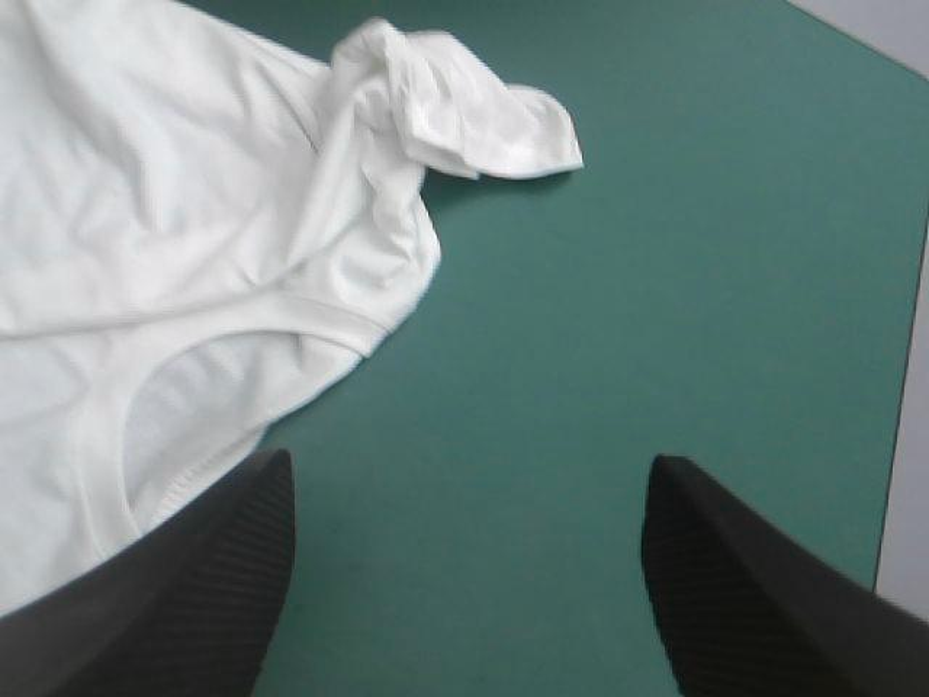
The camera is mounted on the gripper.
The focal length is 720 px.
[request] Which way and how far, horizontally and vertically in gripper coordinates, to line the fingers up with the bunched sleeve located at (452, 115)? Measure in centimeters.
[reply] 0.8 centimetres left / 3.5 centimetres up
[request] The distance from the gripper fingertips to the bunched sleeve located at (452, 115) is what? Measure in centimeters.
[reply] 32.2 centimetres
